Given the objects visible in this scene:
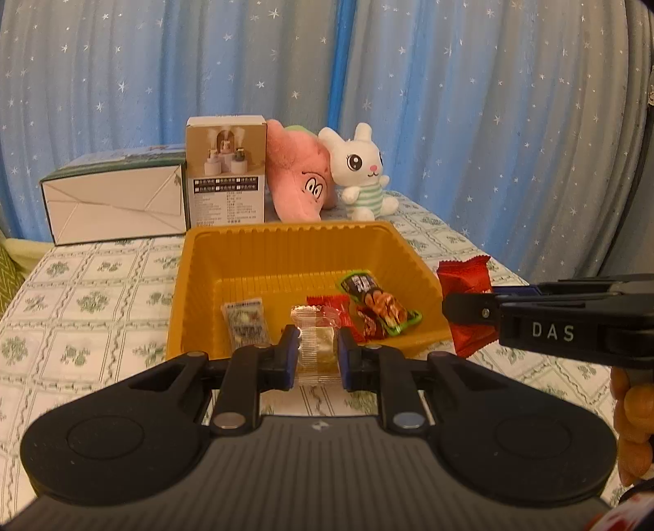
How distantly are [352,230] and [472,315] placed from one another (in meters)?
0.262

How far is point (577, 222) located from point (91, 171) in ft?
4.650

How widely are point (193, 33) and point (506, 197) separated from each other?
1048 millimetres

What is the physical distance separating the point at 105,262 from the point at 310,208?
1.136 ft

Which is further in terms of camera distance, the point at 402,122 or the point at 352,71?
the point at 402,122

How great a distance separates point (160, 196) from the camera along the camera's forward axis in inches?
16.99

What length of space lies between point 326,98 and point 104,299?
610 millimetres

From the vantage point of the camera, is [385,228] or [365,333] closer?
[365,333]

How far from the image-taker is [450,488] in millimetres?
40

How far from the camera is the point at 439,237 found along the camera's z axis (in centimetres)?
57.1

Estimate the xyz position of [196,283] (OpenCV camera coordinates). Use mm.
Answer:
(-139, 20, 307)

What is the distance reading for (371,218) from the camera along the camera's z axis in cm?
54.2

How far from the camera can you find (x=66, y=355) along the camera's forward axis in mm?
234

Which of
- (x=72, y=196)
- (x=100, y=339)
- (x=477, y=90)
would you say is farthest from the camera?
(x=477, y=90)

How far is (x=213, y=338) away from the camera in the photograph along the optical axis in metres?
0.303

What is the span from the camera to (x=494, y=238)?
0.955m

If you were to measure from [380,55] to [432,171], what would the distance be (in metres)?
0.374

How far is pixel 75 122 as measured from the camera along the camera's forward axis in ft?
1.979

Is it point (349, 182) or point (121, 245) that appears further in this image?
point (349, 182)

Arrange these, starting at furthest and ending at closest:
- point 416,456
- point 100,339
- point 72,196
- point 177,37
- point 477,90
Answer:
point 477,90 > point 177,37 > point 72,196 > point 100,339 > point 416,456

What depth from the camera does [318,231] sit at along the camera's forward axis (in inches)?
15.61

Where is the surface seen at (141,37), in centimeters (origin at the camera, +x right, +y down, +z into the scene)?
(-47.8, -59.0, 51.6)

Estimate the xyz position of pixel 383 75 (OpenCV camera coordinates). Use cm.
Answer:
(13.8, -45.3, 62.2)
